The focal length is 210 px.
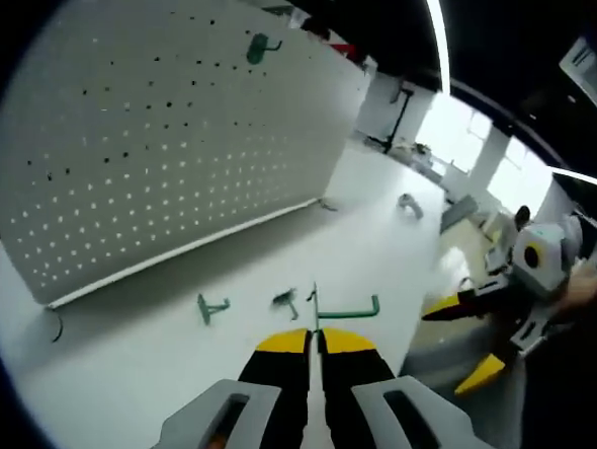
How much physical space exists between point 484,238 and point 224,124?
5.442 meters

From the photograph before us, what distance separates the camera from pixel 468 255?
100.49 inches

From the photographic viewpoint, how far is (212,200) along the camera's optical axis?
1.059 feet

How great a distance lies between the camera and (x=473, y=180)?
3.871 meters

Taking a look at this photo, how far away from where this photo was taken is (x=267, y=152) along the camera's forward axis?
1.163 ft

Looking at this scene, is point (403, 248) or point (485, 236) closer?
point (403, 248)

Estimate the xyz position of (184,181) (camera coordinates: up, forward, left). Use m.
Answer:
(0.058, 0.263, 0.157)

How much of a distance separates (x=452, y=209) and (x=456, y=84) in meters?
4.445

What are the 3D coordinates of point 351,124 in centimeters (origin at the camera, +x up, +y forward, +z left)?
(26.0, 50.2, -13.4)

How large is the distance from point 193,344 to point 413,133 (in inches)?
222.85

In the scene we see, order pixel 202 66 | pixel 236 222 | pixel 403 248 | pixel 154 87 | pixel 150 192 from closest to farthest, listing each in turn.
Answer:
pixel 154 87 < pixel 202 66 < pixel 150 192 < pixel 236 222 < pixel 403 248

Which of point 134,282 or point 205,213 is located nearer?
point 134,282

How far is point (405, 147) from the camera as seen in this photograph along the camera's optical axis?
122.34 inches

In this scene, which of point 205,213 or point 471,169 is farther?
point 471,169

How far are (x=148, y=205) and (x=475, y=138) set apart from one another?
19.301 ft

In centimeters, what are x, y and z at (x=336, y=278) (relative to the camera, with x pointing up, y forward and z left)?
(-9.8, 38.2, -6.9)

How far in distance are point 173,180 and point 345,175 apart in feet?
2.448

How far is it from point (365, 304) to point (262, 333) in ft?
0.616

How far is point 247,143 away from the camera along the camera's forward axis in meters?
0.309

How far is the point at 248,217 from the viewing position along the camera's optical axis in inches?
16.52

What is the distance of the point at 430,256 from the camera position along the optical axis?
1.778 ft

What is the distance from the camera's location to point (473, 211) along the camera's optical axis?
74.1 cm

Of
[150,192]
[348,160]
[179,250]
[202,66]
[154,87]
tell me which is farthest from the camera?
[348,160]
